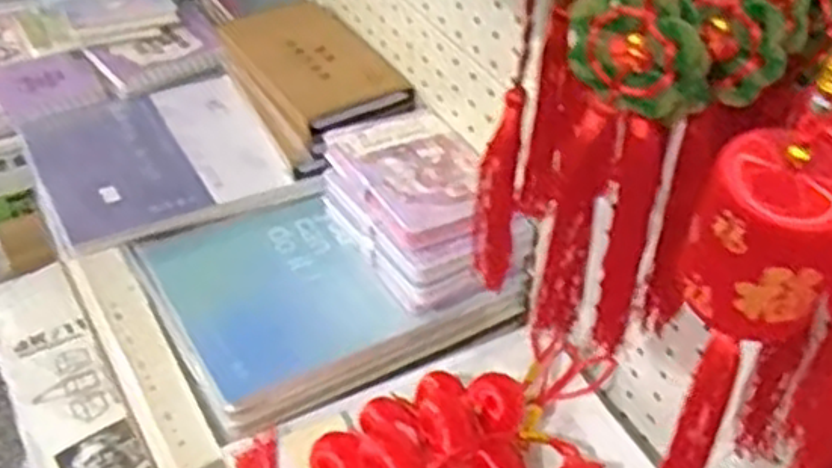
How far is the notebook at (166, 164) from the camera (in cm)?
82.0
